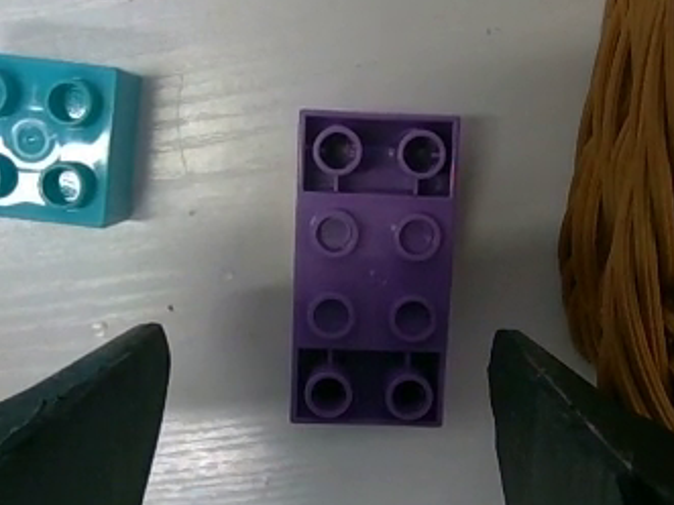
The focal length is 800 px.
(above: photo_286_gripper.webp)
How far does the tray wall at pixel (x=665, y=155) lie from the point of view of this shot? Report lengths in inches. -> approx. 4.5in
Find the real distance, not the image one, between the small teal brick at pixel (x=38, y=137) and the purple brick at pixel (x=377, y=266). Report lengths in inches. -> approx. 2.8in
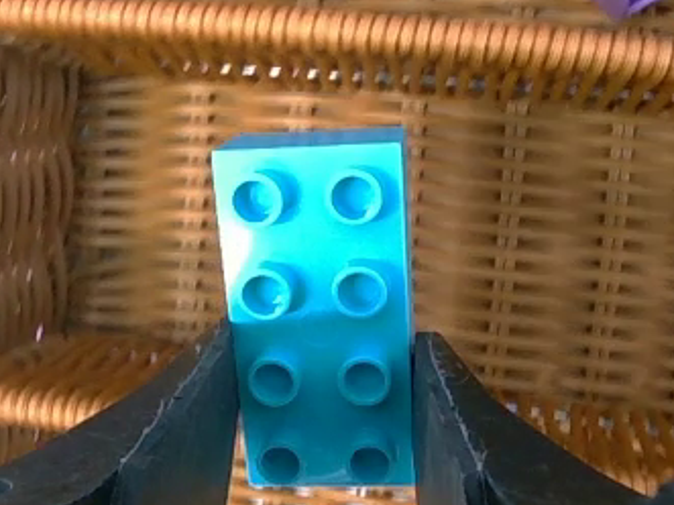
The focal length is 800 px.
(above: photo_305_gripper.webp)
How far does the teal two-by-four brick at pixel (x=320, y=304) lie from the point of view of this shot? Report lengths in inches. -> approx. 5.4in
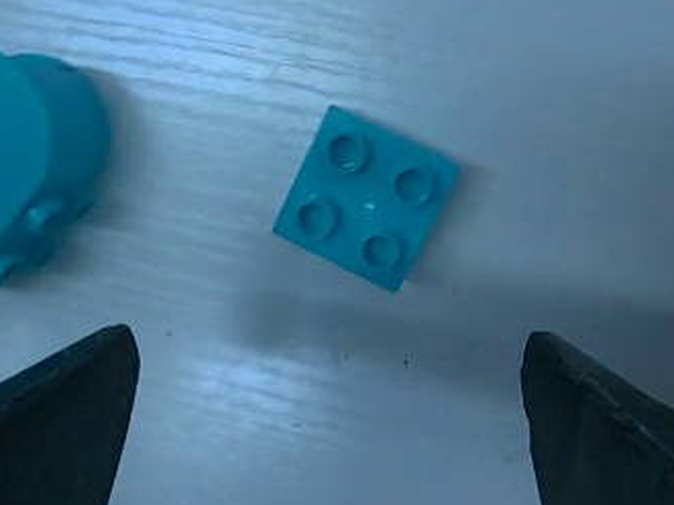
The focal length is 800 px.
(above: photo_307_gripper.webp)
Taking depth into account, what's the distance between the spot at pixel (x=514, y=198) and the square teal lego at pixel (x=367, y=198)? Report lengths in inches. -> approx. 1.5in
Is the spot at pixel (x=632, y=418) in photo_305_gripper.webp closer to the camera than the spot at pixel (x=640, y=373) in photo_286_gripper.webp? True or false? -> false
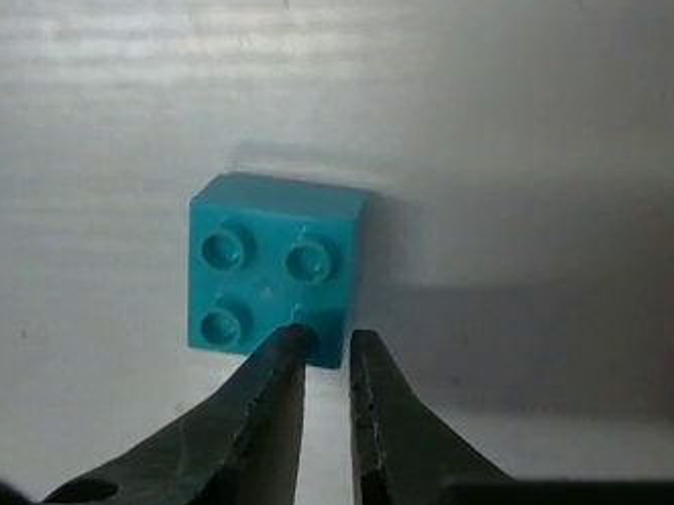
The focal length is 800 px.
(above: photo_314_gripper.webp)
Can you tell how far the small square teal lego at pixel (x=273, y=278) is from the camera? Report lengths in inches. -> approx. 6.1in
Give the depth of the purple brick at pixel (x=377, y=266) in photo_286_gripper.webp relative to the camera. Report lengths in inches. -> approx. 6.2in
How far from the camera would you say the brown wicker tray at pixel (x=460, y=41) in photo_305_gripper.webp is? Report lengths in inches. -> approx. 6.1in
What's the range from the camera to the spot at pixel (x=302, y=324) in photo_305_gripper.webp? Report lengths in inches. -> approx. 5.5in
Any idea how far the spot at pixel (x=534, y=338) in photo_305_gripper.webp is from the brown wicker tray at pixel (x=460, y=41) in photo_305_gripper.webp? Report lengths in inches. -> approx. 3.6in
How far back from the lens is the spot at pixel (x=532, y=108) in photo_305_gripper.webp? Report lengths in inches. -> approx. 8.1in
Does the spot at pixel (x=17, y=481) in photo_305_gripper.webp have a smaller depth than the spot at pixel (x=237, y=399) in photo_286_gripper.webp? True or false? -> true
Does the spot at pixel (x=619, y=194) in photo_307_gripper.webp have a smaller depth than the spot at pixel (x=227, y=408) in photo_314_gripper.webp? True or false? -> false
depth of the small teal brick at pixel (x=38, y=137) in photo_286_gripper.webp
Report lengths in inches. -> approx. 6.1in
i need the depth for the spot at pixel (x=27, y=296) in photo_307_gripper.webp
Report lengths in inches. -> approx. 8.1in
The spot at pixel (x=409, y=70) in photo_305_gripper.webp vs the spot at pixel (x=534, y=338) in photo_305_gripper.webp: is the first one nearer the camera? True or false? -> true
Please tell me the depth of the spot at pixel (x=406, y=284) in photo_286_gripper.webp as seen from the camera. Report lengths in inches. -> approx. 6.2in
